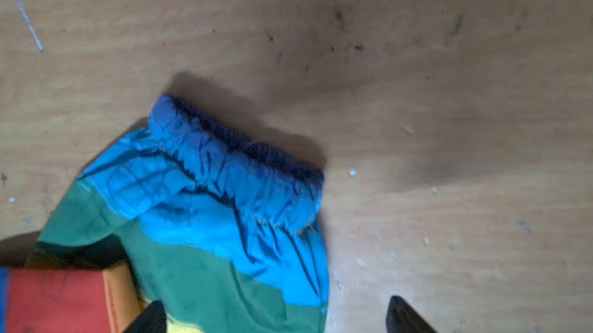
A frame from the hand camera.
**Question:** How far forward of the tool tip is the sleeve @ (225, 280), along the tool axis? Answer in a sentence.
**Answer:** The fingertips would come level with the sleeve @ (225, 280) after a forward move of 34 millimeters.

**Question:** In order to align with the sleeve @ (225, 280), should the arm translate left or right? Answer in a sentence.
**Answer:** To reach the sleeve @ (225, 280), the hand has to go left.

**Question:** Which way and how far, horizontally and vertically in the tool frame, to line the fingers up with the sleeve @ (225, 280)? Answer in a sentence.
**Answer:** Aligning the claw with the sleeve @ (225, 280) in the gripper frame takes 21 millimeters left and 24 millimeters down.

